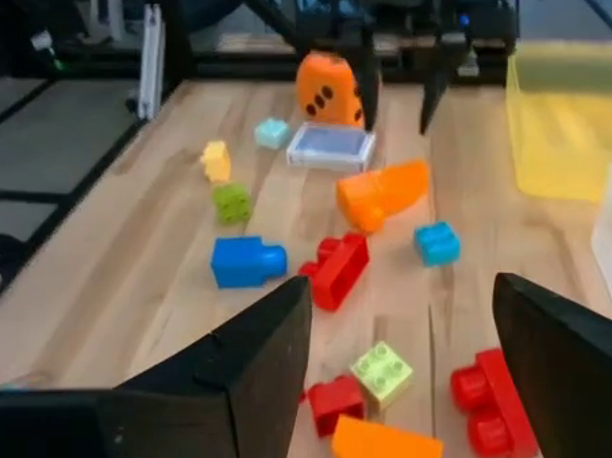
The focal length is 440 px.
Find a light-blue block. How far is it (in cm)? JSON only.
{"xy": [437, 241], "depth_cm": 38.7}
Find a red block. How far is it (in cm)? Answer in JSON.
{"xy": [482, 384], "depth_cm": 28.3}
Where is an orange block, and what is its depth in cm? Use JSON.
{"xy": [377, 193], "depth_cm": 42.2}
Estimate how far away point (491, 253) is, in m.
0.41
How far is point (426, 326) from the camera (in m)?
0.35
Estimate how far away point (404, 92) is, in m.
0.64
